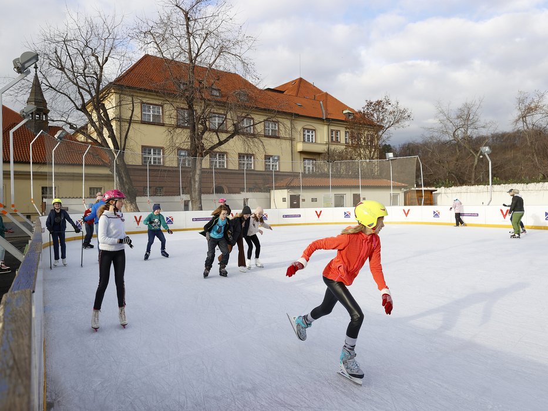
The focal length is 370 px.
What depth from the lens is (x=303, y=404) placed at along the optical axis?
111 inches

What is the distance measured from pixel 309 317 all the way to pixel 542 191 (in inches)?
1199

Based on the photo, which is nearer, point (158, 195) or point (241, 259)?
point (241, 259)

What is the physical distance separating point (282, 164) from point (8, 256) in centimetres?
1448

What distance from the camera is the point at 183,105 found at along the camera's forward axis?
83.3 feet

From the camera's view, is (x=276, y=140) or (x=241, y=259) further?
(x=276, y=140)

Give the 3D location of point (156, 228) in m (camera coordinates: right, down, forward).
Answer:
(-3.00, 0.59, 9.48)

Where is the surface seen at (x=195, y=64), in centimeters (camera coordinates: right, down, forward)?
(-467, -839, 2222)

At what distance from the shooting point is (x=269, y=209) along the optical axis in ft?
69.7

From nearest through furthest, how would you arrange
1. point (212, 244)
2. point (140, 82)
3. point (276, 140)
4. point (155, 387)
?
point (155, 387) → point (212, 244) → point (140, 82) → point (276, 140)

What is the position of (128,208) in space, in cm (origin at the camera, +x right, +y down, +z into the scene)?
(-695, 16, 1778)

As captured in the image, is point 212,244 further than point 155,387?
Yes

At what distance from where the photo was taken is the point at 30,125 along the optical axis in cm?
3680

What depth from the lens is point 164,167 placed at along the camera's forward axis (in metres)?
18.8

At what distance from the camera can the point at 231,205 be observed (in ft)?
67.7

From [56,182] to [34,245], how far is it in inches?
494

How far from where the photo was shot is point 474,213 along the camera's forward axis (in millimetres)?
18782

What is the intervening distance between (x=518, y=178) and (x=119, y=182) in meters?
33.0

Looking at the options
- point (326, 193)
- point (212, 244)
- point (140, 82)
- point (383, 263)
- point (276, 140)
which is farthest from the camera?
point (276, 140)

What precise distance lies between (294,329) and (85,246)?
9877 mm

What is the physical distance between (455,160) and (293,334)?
133 ft

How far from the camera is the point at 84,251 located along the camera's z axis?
37.2 ft

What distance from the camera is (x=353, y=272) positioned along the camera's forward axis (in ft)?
11.1
